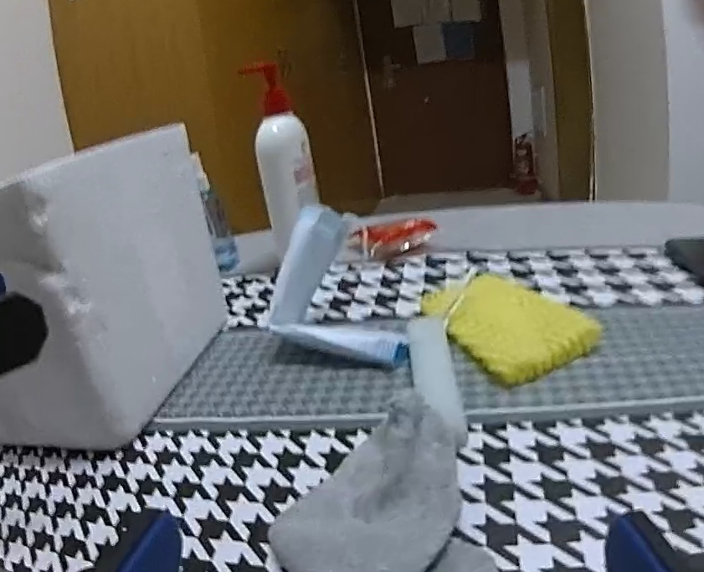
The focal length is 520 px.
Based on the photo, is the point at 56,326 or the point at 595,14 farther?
the point at 595,14

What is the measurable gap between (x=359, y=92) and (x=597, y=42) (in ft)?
6.945

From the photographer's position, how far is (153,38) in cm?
140.5

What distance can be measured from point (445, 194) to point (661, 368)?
146.65 inches

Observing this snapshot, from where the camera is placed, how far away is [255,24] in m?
1.767

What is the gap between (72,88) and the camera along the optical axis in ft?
4.958

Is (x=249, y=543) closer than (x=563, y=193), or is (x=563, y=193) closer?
(x=249, y=543)

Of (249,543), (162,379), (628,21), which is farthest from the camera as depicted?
(628,21)

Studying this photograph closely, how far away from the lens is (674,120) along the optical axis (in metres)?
1.110

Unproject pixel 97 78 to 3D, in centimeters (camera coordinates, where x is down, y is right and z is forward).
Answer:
(-72.7, -85.7, 148.3)

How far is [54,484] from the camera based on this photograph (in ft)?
0.802

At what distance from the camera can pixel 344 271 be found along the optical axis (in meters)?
0.462

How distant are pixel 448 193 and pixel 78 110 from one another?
9.539 ft

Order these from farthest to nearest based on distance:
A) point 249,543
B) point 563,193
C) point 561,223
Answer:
point 563,193
point 561,223
point 249,543

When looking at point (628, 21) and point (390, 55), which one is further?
point (390, 55)

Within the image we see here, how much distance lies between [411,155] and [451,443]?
3.873 m

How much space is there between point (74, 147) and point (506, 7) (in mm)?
3114

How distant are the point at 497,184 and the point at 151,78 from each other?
2977 millimetres

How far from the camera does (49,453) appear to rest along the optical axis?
0.898ft

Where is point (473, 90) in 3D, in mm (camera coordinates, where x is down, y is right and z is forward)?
(-1506, 878, 3615)

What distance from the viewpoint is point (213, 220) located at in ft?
1.708

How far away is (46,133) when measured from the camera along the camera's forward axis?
145.5 centimetres

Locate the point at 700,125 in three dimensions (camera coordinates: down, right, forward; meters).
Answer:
(-0.471, 0.903, 1.093)
